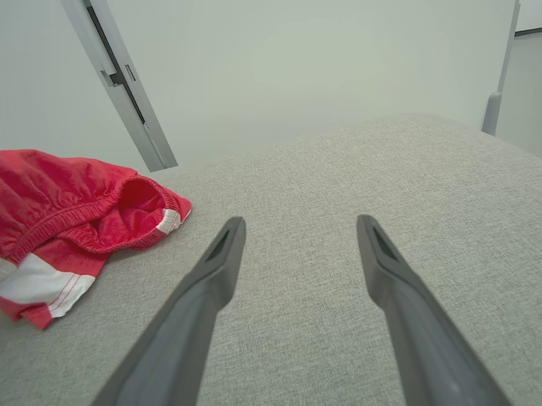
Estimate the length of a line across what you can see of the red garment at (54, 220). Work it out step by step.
Physical size ~ 13.8 cm
Edge pixels: (29, 320), (70, 158)
Apparent size = sqrt((70 - 29)**2 + (320 - 158)**2) = 167 px
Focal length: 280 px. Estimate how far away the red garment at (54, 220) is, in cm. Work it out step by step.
Distance from the camera = focal length * physical size / apparent size = 280 * 13.8 / 167 = 23.1 cm
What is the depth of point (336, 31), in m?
0.63
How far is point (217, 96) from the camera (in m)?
0.66
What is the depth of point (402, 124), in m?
0.42
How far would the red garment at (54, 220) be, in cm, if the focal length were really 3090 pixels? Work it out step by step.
Distance from the camera = focal length * physical size / apparent size = 3090 * 13.8 / 167 = 255.3 cm
